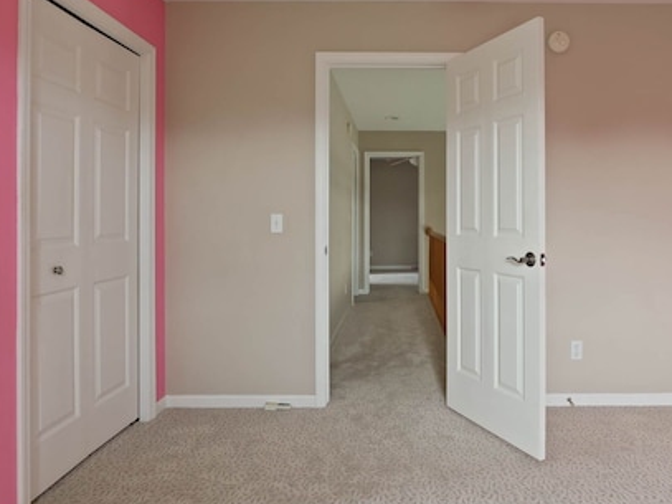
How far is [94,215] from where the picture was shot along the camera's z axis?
2277mm

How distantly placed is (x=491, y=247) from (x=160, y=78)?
2.12 metres

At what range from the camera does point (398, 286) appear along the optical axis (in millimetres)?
7209

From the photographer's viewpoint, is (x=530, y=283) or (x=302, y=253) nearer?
(x=530, y=283)

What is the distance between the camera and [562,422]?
2.38 meters

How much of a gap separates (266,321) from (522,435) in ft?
5.00

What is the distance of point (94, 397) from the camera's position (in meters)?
2.35

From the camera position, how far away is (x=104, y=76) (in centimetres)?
227

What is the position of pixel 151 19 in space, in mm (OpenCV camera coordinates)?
(-1009, -1306, 2554)

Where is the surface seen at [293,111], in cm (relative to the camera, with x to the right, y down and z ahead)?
(-24, -84, 266)

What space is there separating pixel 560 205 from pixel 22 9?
8.65 ft

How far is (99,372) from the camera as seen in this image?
2.38 metres

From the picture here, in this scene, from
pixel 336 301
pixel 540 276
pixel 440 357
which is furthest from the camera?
pixel 336 301

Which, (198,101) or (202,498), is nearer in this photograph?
(202,498)

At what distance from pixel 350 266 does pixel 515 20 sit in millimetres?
3820

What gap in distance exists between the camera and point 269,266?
9.05 ft

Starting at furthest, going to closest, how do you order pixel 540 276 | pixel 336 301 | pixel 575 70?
pixel 336 301 > pixel 575 70 > pixel 540 276

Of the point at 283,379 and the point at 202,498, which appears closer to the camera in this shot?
the point at 202,498

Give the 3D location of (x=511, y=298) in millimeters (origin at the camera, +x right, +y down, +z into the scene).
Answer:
(880, 228, 2152)

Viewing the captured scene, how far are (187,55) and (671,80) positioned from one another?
114 inches

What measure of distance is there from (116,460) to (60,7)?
6.58 ft

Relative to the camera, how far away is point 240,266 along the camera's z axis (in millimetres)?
2778

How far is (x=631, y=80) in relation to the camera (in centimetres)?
236
